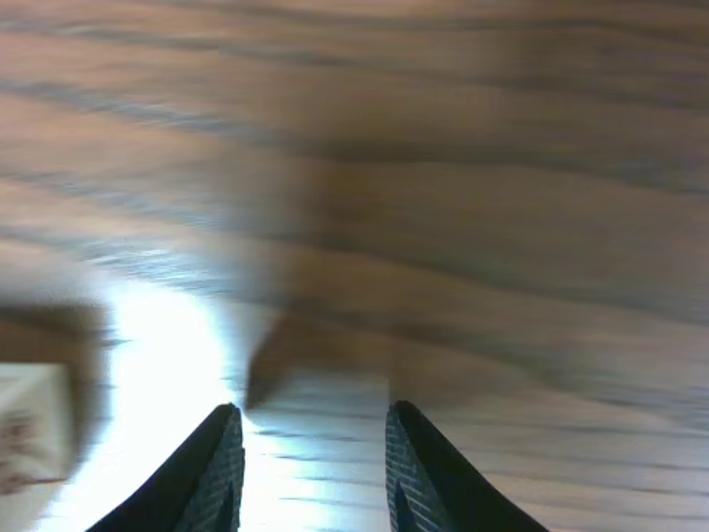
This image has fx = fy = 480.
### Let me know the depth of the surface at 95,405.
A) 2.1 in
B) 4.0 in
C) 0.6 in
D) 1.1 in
B

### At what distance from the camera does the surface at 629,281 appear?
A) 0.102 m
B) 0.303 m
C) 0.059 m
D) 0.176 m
A

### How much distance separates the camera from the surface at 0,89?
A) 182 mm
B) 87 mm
B

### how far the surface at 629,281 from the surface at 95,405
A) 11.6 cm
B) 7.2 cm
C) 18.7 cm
A

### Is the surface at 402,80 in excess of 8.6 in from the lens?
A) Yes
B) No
B

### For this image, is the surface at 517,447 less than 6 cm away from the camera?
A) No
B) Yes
A

